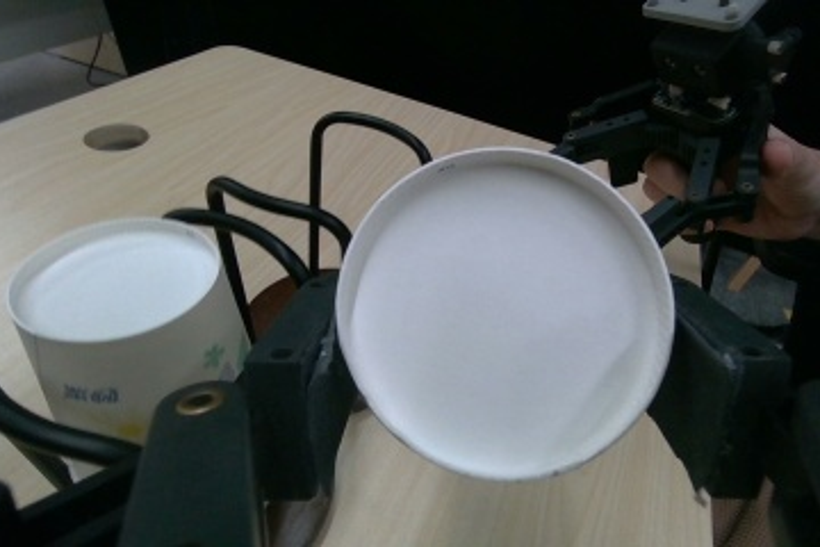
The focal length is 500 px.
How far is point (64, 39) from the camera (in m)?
1.392
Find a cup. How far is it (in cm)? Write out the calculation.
Location: (506, 308)
Edge pixels: (373, 205), (634, 418)
Size in pixels = sqrt((634 - 373)^2 + (418 - 205)^2) = 337 px
Physical size: about 5.3 cm
Depth = focal length * physical size / size in pixels = 500 * 5.3 / 337 = 7.9 cm
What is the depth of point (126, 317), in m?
0.131
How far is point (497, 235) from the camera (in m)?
0.083
